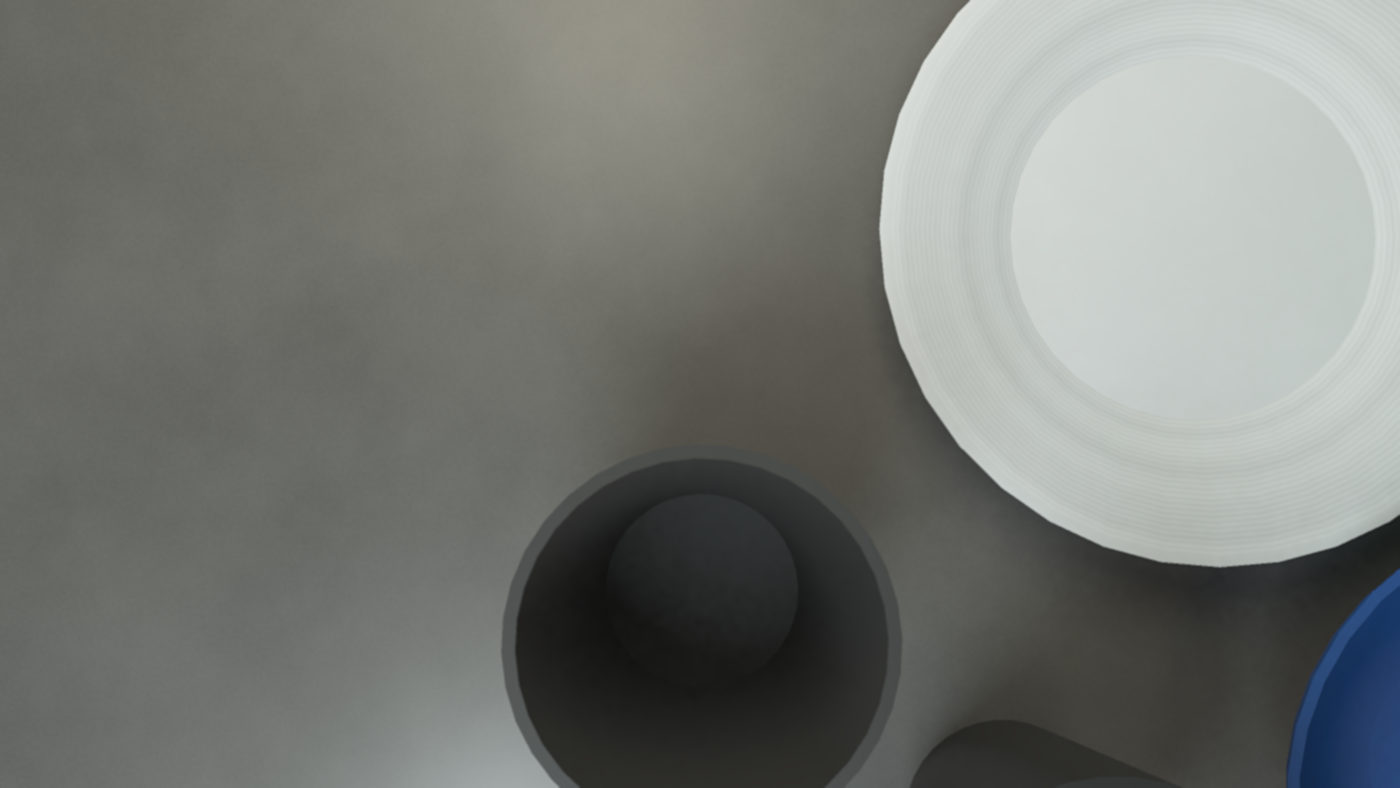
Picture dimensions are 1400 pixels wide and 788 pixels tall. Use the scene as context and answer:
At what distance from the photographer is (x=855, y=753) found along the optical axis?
0.245m

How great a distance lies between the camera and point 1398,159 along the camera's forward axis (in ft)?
1.055

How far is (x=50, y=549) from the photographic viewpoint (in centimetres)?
32.8

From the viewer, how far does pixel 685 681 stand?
1.059ft

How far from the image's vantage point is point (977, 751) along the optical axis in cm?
29.3

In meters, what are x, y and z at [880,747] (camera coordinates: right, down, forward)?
(0.052, 0.102, 0.326)

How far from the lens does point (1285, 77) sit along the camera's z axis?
1.068ft

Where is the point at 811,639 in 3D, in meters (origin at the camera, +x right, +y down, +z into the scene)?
(0.030, 0.066, 0.302)

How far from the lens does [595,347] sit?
329mm

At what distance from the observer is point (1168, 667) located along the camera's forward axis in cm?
32.7

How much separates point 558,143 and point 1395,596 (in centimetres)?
26.3

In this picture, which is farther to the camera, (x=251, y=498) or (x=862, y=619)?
(x=251, y=498)

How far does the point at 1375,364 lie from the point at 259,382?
32.0cm

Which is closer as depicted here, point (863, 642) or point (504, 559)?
point (863, 642)

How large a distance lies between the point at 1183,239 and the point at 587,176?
17.3 cm

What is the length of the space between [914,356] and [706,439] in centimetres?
6.4

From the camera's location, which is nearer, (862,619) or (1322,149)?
(862,619)
